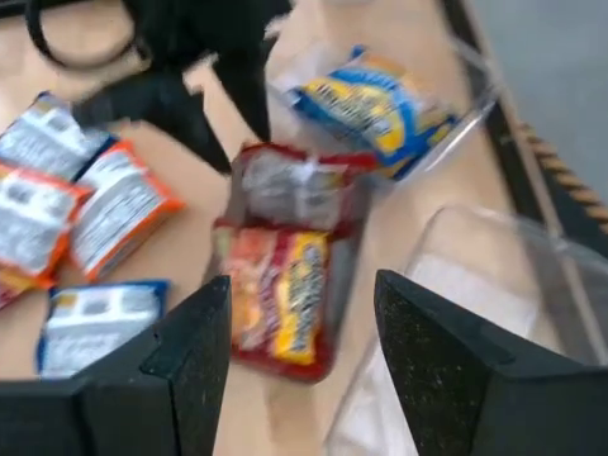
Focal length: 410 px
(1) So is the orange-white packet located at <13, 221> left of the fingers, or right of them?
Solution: left
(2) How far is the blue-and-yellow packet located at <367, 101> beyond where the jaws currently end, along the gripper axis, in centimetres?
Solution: 32.0
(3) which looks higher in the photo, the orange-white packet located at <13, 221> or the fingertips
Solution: the orange-white packet located at <13, 221>
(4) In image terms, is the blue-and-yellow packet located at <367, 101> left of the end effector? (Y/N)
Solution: N
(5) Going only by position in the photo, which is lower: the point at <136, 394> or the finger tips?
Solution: the point at <136, 394>
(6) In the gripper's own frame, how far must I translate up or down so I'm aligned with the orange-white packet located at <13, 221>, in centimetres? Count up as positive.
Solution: -9.1
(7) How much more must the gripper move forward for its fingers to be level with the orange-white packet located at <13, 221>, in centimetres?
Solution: 30.7
